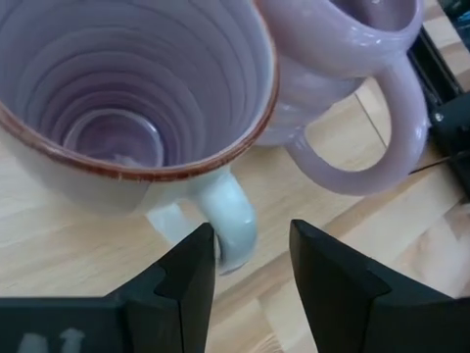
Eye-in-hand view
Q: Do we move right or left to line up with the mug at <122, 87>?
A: left
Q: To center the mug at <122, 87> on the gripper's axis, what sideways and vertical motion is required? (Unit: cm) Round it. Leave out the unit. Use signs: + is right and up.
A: [-6, 5]
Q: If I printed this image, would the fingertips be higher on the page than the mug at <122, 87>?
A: no
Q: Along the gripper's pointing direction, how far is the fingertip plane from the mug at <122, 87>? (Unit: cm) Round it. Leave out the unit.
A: 6
